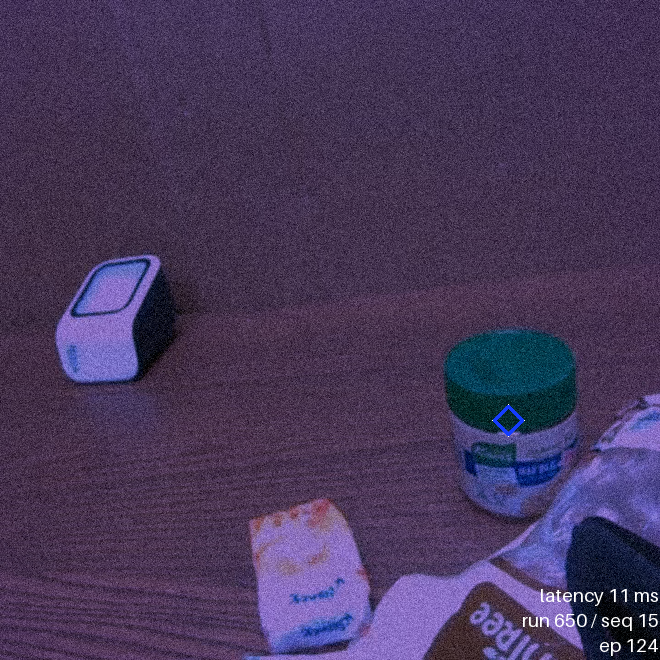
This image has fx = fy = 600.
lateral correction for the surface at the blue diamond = 11 centimetres to the right
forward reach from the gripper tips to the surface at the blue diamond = 18 centimetres
